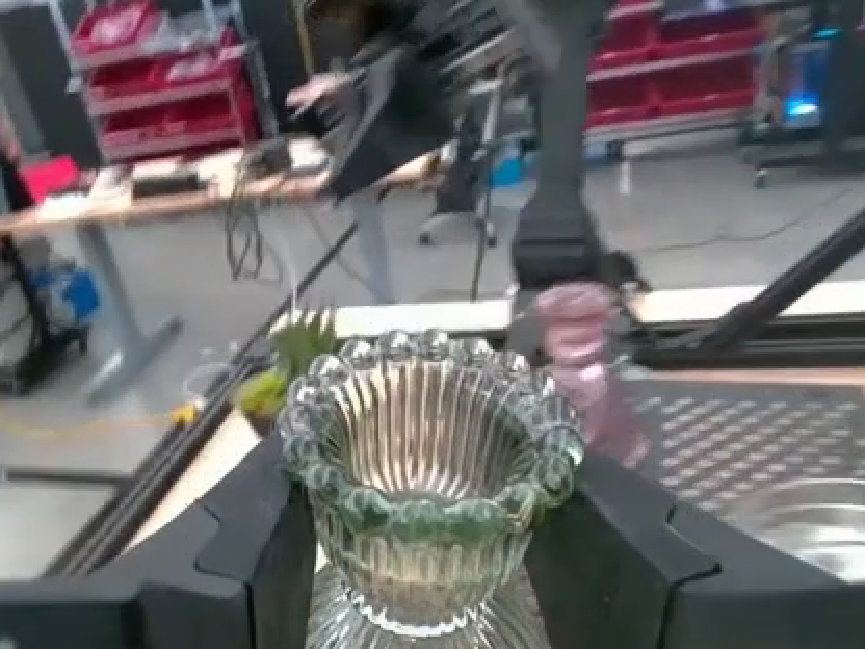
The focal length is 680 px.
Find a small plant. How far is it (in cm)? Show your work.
Position in the image: (304, 340)
Edges: (245, 412), (328, 311)
Size in the image = √((328 − 245)² + (412 − 311)²) = 131 px
Real size ≈ 12.3 cm
Depth = focal length × real size / size in the image = 680 × 12.3 / 131 = 63.8 cm
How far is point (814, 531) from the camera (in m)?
0.295
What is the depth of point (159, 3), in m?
4.609
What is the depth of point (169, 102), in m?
4.612
